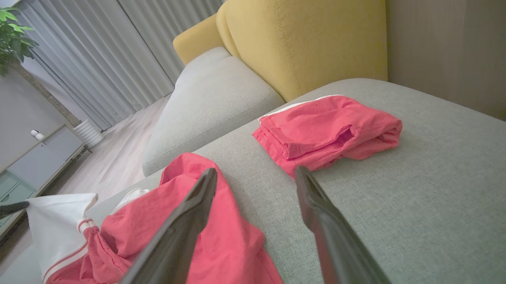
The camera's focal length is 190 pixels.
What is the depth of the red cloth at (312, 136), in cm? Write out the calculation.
Actual size ~ 16.1 cm
Edge pixels: (265, 149), (391, 115)
Size in pixels = sqrt((391 - 265)**2 + (149 - 115)**2) = 131 px
Distance from the camera = focal length * actual size / size in pixels = 190 * 16.1 / 131 = 23.4 cm
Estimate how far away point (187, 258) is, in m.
0.071
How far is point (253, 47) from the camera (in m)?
0.774
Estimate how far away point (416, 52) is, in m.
0.480
